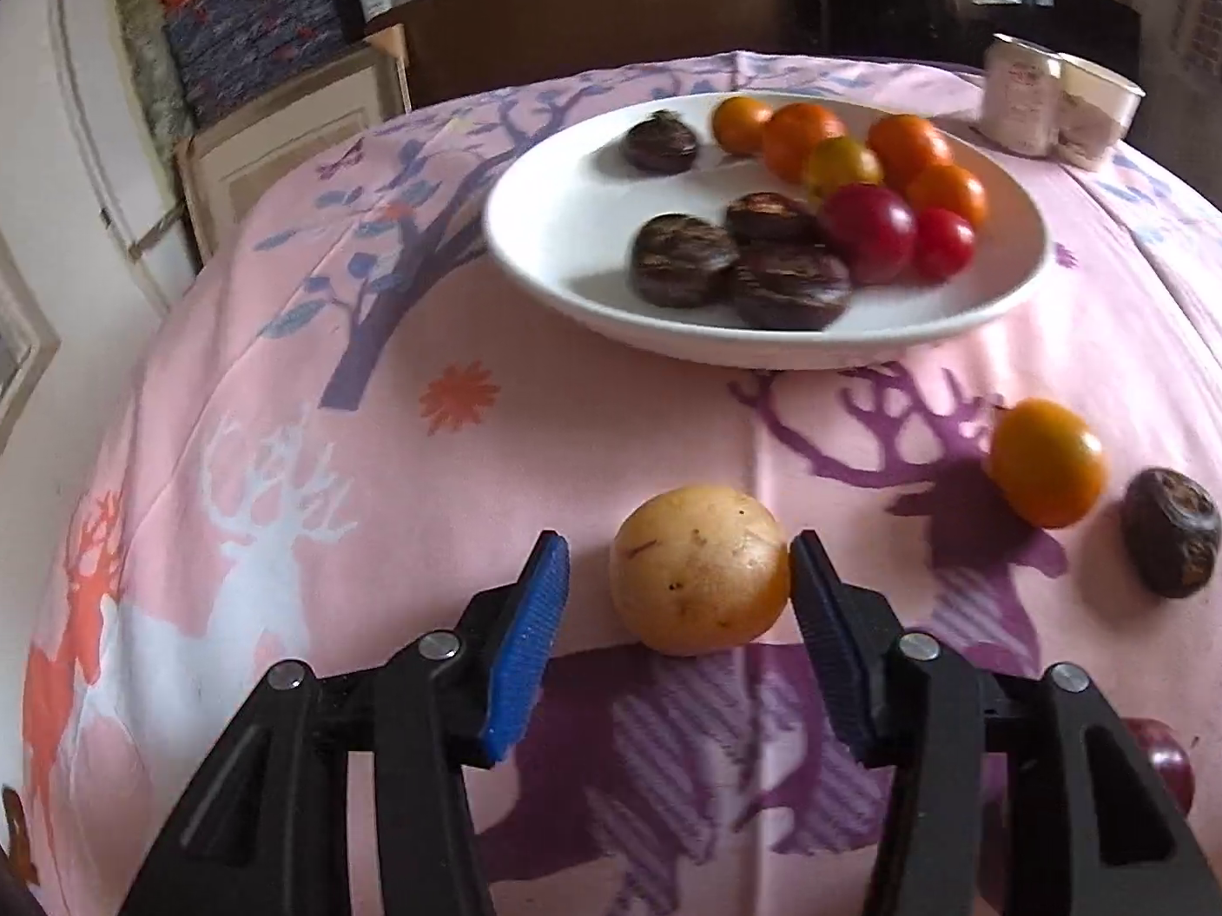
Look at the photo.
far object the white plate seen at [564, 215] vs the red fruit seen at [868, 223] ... white plate
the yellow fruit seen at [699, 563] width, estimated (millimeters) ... 38
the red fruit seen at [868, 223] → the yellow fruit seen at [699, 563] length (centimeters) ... 13.9
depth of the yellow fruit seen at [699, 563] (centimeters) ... 9.8
